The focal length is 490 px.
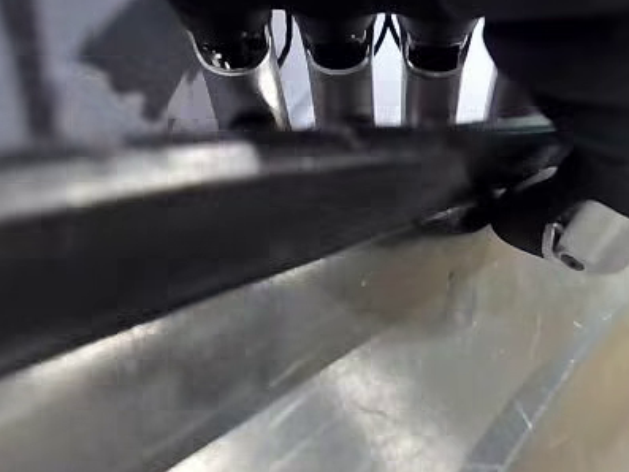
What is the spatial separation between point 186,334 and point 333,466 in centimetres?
4.1

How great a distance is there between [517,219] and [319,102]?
0.223ft

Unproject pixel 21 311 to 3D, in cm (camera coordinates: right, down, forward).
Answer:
(-4.2, 1.1, 7.8)

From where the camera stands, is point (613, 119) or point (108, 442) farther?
point (108, 442)

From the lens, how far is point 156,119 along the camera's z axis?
0.169 meters

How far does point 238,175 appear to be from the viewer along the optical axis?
8.7cm

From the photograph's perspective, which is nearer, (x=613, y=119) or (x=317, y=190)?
(x=613, y=119)

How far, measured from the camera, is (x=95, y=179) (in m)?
0.074

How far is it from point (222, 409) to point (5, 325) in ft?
0.133

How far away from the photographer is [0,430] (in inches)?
3.58

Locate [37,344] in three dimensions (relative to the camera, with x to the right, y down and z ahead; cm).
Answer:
(-4.5, 1.8, 8.8)

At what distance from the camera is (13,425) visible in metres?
0.092

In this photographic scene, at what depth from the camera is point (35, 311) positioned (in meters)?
0.080

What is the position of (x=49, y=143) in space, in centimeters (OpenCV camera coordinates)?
(-7.3, -2.6, 15.3)

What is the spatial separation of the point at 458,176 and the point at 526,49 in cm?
4.6

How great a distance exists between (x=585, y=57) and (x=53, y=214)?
0.073m

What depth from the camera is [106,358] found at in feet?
0.334

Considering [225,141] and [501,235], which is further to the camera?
[501,235]

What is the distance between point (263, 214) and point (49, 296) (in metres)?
0.036

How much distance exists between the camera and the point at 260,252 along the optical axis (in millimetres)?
103

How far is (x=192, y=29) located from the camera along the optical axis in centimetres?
11.1
